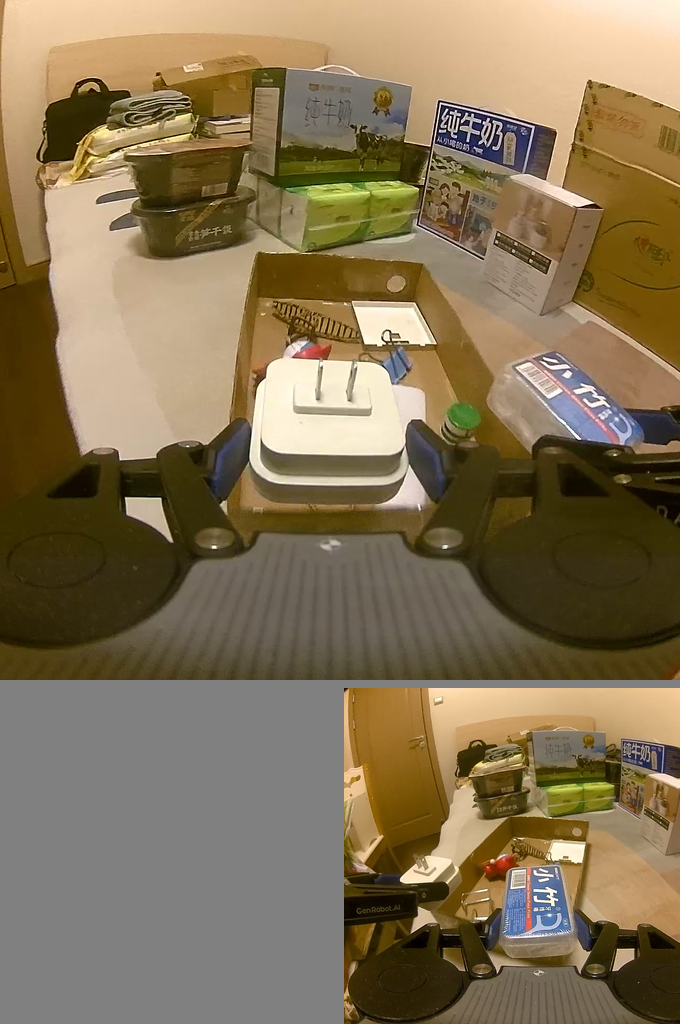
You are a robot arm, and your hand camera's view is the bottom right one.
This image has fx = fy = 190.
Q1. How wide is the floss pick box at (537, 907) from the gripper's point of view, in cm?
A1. about 4.7 cm

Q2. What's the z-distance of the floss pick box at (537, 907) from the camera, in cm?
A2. about 12.7 cm

